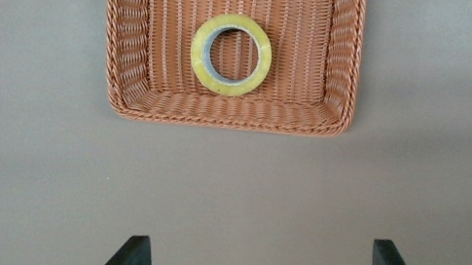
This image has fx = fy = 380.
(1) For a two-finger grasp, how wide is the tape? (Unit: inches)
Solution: About 4.4 inches.
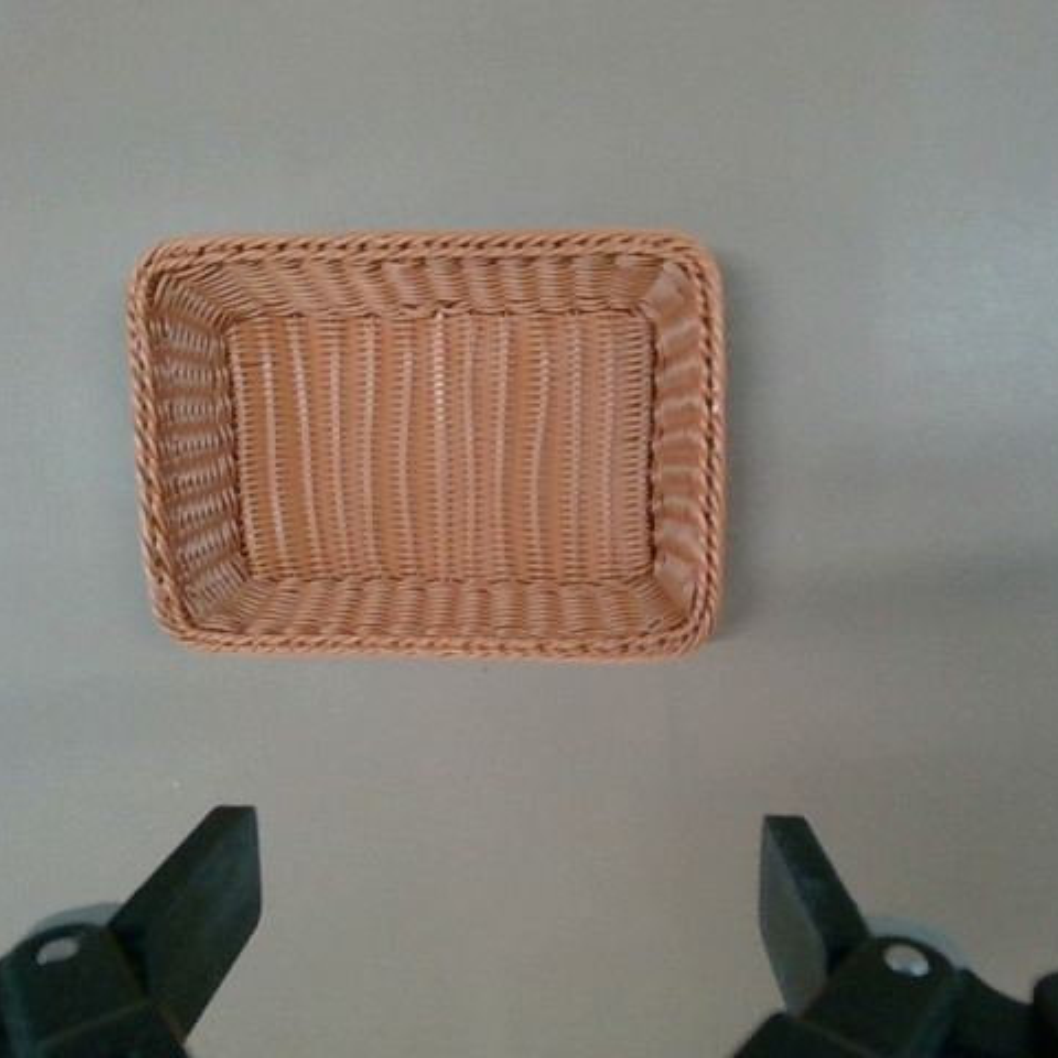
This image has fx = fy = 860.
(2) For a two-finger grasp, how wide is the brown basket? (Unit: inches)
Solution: About 9.6 inches.
